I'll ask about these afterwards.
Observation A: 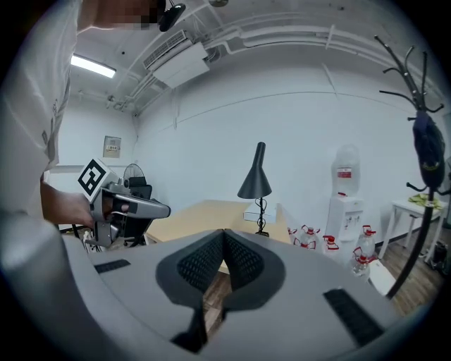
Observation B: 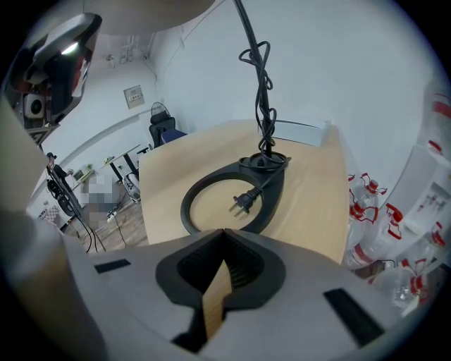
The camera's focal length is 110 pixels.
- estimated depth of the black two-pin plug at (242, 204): 14 centimeters.
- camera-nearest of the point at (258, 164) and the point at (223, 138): The point at (258, 164).
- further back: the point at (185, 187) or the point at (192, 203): The point at (185, 187).
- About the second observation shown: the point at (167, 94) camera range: 190 centimeters.
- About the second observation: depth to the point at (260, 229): 12 centimeters.
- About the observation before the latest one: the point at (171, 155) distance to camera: 188 centimeters.
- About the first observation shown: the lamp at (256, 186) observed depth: 41 centimeters.
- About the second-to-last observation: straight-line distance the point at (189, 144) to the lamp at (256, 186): 159 centimeters.
